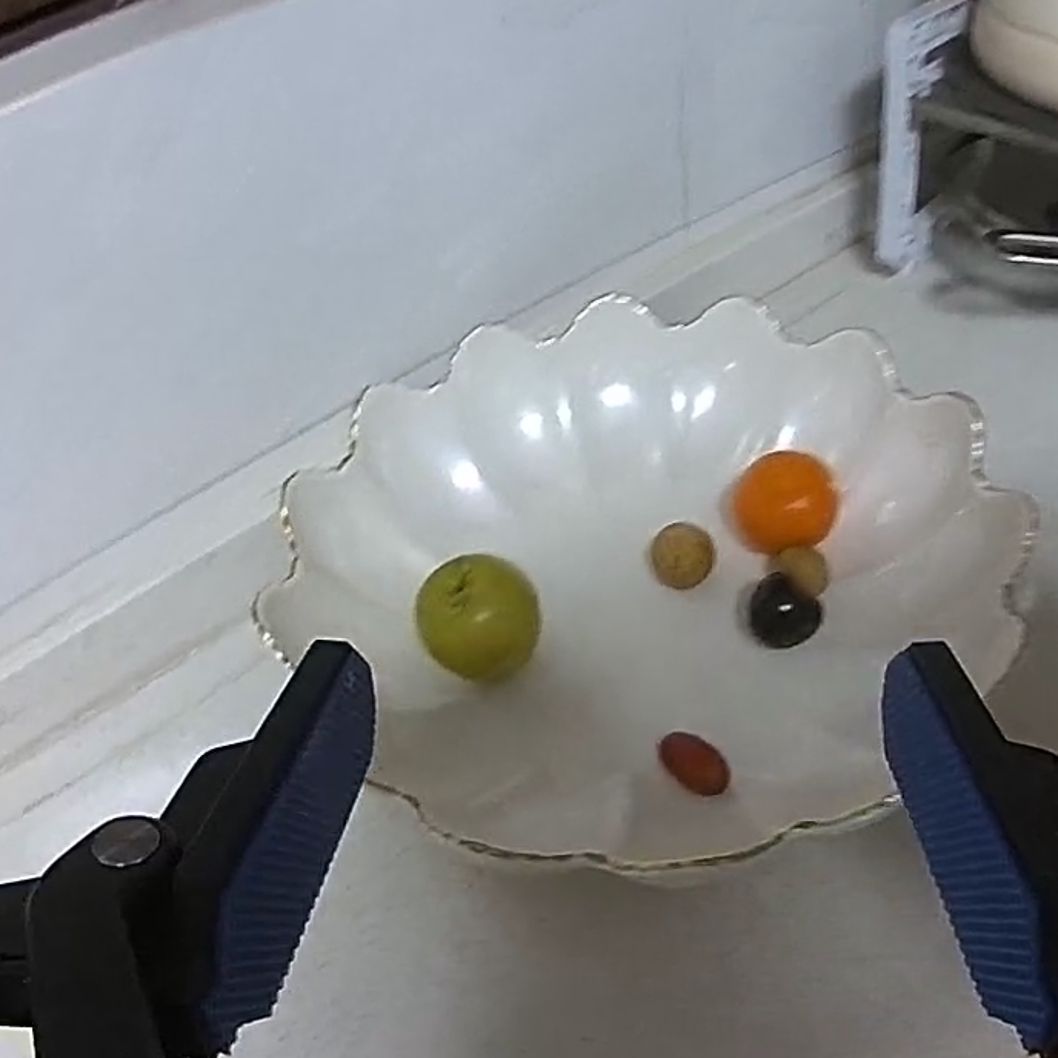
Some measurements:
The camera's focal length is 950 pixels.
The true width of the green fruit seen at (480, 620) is 4.7 cm.
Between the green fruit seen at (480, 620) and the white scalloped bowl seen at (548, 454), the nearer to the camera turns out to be the green fruit.
